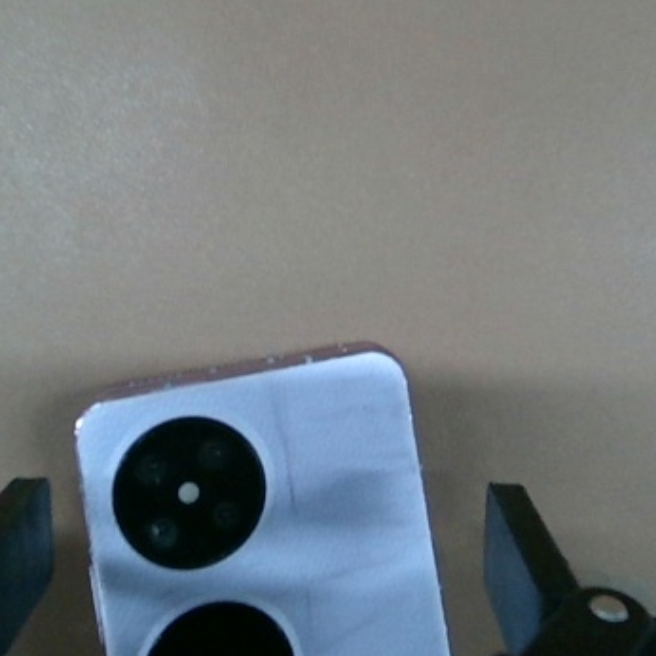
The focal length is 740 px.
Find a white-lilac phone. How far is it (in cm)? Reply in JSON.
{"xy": [258, 520], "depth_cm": 14.1}
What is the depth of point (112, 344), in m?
0.17
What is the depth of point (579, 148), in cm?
19.5
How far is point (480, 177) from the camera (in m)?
0.19
